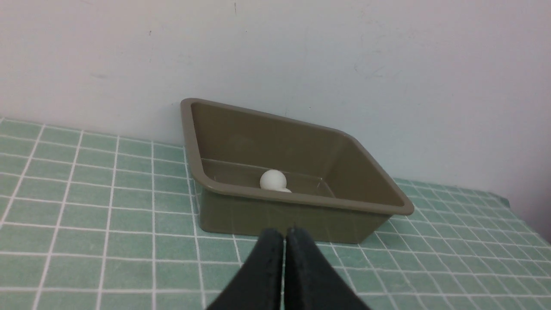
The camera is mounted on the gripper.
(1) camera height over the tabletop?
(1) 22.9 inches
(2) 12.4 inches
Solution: (2) 12.4 inches
